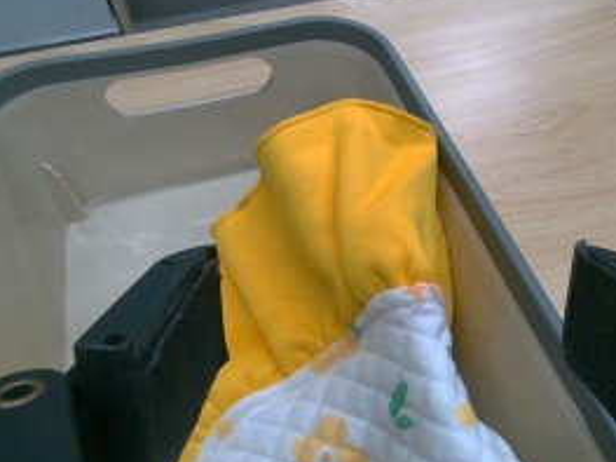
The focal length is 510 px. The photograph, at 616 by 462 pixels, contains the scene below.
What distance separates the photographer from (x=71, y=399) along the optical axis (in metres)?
0.063

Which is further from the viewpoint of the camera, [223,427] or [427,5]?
[427,5]

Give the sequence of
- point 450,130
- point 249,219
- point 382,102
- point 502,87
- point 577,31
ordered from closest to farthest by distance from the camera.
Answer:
point 249,219, point 382,102, point 450,130, point 502,87, point 577,31

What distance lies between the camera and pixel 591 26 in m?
0.404

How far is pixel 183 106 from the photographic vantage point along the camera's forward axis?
0.278 metres

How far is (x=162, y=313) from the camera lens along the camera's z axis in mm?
78

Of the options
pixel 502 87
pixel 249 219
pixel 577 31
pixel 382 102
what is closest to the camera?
pixel 249 219

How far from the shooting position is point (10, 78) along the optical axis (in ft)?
0.788

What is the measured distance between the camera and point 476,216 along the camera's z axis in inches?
7.35

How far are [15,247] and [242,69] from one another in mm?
164

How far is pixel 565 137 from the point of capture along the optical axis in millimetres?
329

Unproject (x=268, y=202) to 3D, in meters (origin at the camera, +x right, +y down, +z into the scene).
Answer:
(-0.016, -0.011, 0.210)

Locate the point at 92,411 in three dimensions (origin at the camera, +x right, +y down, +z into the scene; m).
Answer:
(-0.028, 0.024, 0.068)

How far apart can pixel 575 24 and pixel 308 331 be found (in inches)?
14.51

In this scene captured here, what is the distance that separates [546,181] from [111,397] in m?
0.300

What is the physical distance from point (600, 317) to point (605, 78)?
351 millimetres

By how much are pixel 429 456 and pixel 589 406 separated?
4.9cm

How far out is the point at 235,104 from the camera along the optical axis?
283 millimetres

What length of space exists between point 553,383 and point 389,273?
6.3 cm

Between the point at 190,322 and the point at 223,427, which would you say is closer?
the point at 190,322

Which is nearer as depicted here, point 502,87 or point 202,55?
point 202,55

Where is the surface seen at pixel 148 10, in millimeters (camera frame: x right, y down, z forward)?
(-449, -623, 1491)

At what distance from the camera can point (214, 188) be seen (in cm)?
30.8
